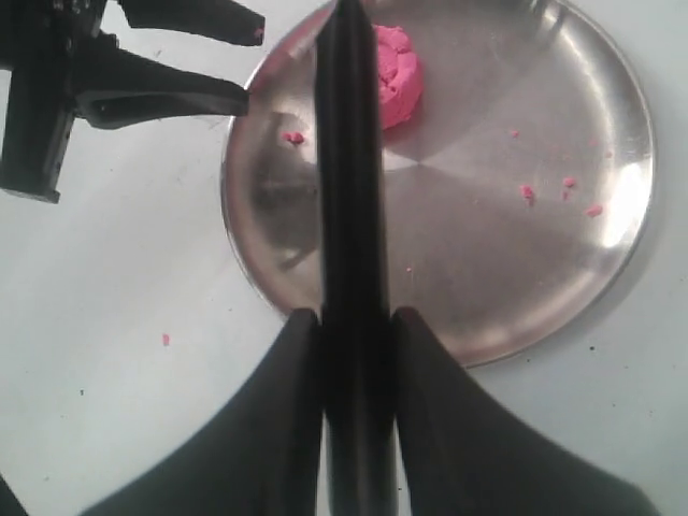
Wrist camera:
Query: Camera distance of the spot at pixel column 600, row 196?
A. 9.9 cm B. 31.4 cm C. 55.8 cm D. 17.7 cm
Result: B
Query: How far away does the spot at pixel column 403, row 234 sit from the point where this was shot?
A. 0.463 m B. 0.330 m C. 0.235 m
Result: B
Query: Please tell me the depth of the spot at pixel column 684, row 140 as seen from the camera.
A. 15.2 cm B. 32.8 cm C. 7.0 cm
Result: B
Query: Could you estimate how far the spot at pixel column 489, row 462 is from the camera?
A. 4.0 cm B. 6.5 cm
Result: B
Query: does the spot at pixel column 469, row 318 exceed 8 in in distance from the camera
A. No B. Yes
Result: B
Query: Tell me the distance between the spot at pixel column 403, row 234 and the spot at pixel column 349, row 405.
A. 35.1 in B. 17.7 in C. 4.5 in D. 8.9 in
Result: D
